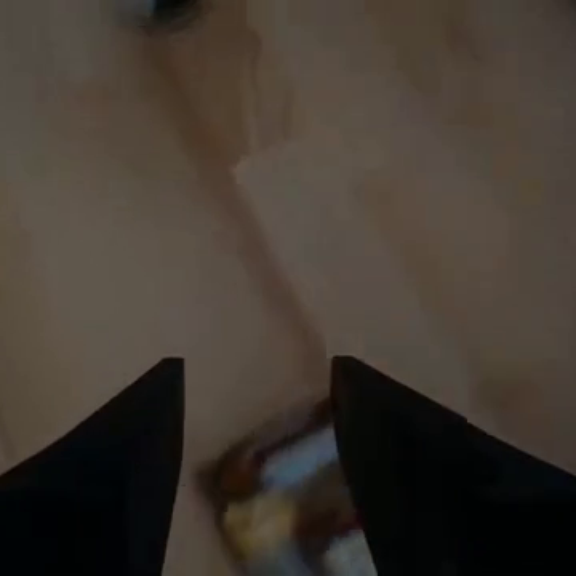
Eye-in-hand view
* **Image up/down needed from the gripper's centerline for the packet at (284, 479):** Down
* **the packet at (284, 479) left or right of hand:** Right
